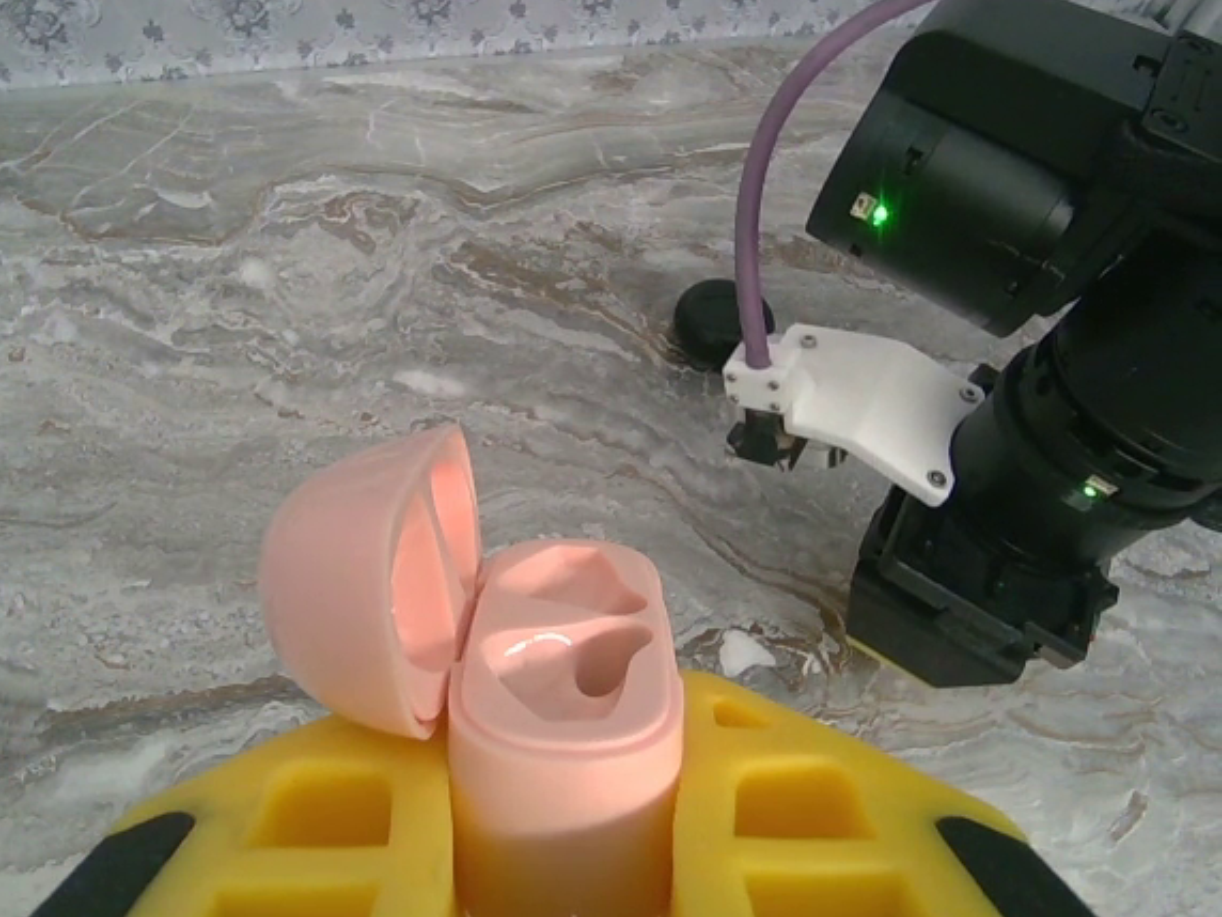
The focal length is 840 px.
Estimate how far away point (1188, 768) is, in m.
0.316
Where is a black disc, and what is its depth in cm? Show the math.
Location: (706, 325)
Endpoints: (701, 282), (712, 369)
Span in the image = √((712 − 701)² + (369 − 282)²) = 88 px
True span ≈ 4.5 cm
Distance = focal length × true span ÷ span in the image = 840 × 4.5 ÷ 88 = 43.0 cm
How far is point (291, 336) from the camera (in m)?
0.396
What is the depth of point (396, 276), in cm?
42.7
